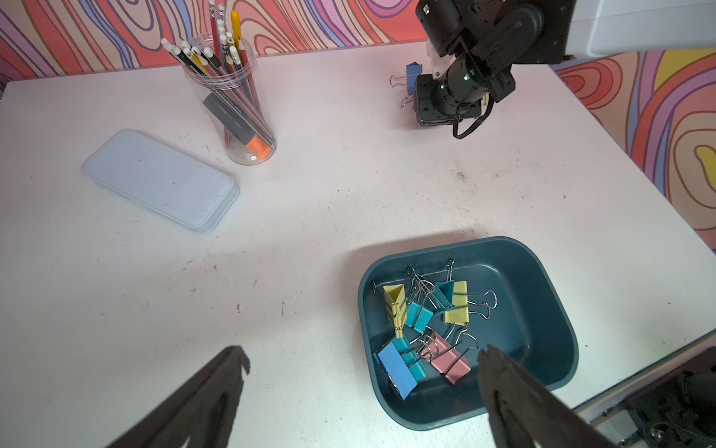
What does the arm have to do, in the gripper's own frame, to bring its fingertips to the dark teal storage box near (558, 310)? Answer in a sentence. Measured from the fingertips in the gripper's own frame, the dark teal storage box near (558, 310) lies 24.1 centimetres right, 13.9 centimetres down and 16.2 centimetres forward.
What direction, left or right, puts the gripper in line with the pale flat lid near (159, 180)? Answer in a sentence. From the hand's current position, the pale flat lid near (159, 180) is to the left.
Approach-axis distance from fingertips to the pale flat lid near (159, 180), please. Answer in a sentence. The approach-axis offset between the TCP and the pale flat lid near (159, 180) is 27.7 centimetres.
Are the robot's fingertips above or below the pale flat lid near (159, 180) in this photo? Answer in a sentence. In the photo, the robot's fingertips are below the pale flat lid near (159, 180).
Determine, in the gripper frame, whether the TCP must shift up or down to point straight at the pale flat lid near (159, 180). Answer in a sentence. In the tool frame, the vertical direction toward the pale flat lid near (159, 180) is down.
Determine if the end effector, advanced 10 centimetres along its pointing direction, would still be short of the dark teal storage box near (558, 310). Yes.
